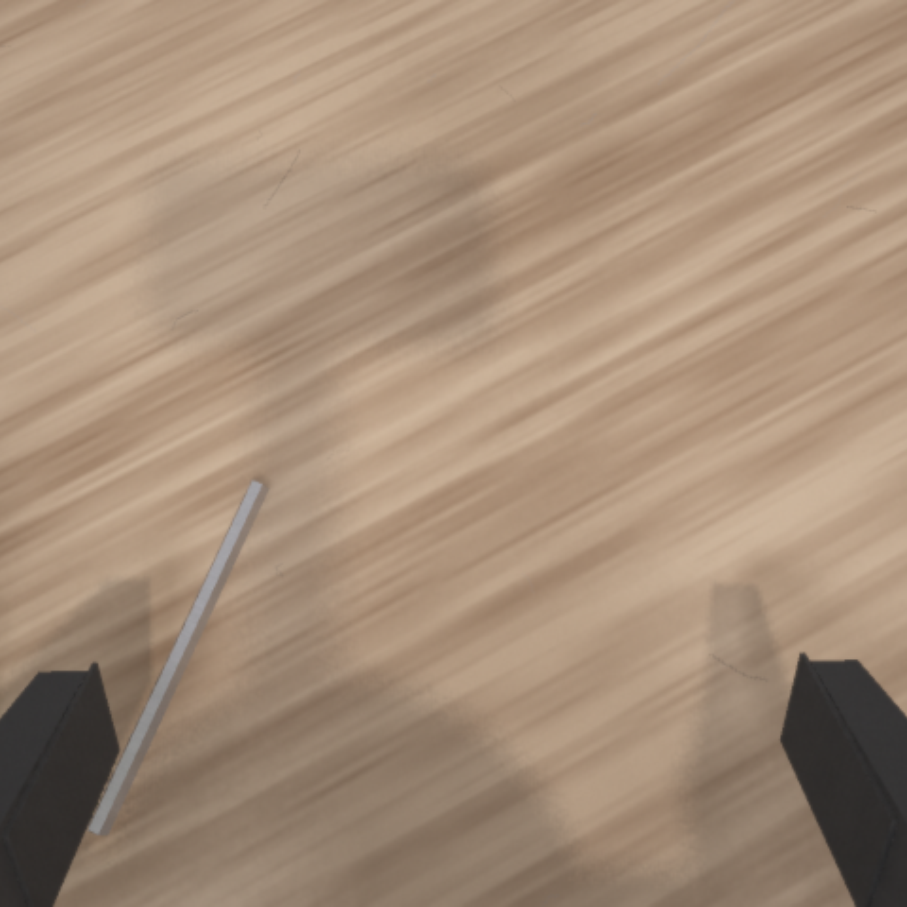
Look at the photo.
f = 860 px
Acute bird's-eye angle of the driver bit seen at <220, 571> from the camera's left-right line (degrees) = 68
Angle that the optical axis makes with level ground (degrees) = 74
